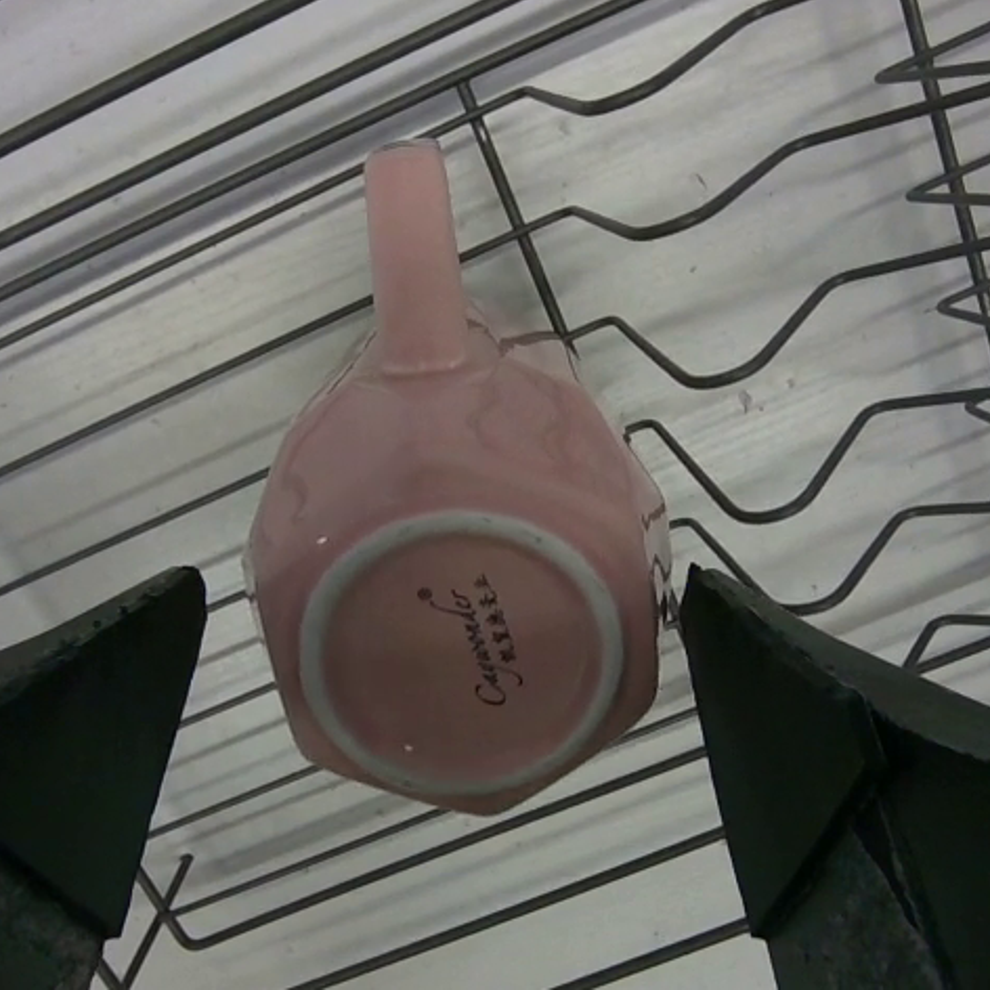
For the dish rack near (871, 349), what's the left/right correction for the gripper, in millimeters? right 128 mm
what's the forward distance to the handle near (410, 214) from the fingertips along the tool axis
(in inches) around 2 in
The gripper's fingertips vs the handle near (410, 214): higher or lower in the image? lower
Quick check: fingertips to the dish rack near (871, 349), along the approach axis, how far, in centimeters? around 12 cm
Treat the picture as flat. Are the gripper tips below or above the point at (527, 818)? above
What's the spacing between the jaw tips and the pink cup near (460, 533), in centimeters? around 4 cm
